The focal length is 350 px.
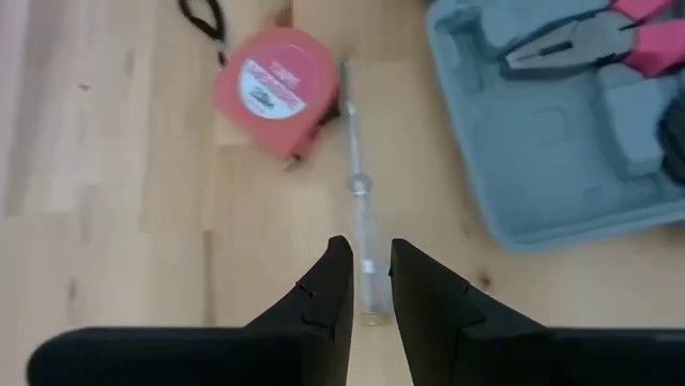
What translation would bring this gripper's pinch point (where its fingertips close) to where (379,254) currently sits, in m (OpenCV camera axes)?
(0.007, 0.010, 0.062)

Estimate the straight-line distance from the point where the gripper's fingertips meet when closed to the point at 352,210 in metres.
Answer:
0.068

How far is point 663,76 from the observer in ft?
0.508

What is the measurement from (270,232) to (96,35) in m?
0.165

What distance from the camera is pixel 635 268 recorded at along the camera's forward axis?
0.158 meters

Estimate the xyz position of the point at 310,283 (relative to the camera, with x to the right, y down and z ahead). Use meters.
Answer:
(-0.007, 0.018, 0.074)

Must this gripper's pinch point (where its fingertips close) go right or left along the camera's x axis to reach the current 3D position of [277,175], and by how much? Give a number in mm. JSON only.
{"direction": "left", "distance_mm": 46}

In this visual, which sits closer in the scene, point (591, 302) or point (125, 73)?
point (591, 302)

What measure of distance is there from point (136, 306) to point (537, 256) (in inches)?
8.07

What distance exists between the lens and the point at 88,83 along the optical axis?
0.674ft

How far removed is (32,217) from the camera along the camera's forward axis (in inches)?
7.73

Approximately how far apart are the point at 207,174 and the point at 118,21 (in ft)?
0.379

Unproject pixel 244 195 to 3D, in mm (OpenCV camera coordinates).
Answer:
(-53, -1, 184)

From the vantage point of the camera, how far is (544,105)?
0.166 metres

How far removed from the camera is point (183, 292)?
0.180 m

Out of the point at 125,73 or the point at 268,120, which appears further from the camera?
the point at 125,73

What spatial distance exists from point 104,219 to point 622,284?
26.5 centimetres

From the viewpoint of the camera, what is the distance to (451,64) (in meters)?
0.162

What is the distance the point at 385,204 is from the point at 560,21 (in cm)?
11.8

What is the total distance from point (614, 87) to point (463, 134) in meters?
0.072

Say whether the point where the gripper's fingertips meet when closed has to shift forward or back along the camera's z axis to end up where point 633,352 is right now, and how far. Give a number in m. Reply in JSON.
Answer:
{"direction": "back", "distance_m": 0.074}

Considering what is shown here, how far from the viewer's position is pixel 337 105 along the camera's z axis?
0.177m

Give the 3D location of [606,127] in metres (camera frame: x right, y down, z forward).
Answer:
(0.118, -0.031, 0.155)

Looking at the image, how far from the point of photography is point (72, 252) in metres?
0.190

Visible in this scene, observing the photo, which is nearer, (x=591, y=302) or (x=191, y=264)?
(x=591, y=302)
